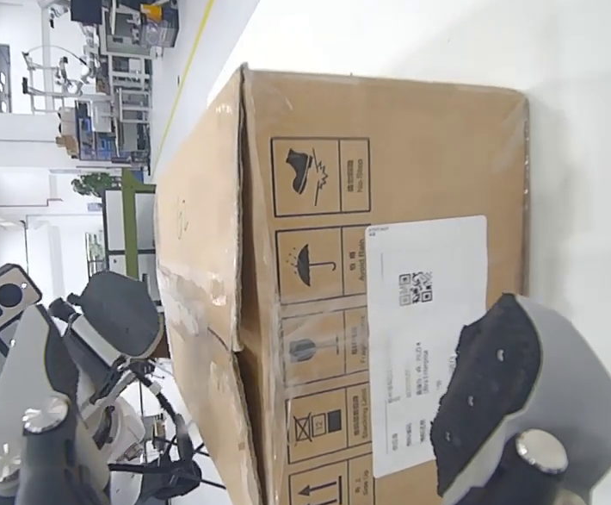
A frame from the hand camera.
Input: How far off is the spot at (463, 4) from whoever took this picture? Give it in inches. Roughly is fine. Leave out the unit.
Output: 10
Input: How far off is the spot at (516, 400) from whoever took this picture? Give it in inches. Roughly is fine. Leave out the unit.
Output: 3
Input: How far off is the spot at (273, 12) from whoever took this picture? Give it in inches. Roughly is fine. Leave out the unit.
Output: 21
